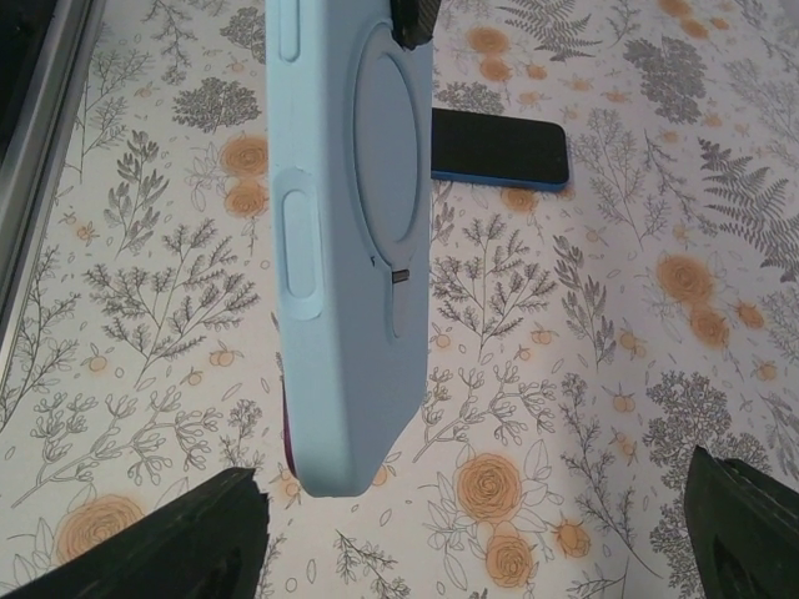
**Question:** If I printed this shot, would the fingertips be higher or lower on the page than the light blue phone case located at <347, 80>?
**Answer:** lower

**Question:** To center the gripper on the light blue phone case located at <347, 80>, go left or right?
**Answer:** left

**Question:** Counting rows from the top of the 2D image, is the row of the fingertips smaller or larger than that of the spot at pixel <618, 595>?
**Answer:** smaller

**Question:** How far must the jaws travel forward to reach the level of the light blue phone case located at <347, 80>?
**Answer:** 1.5 inches

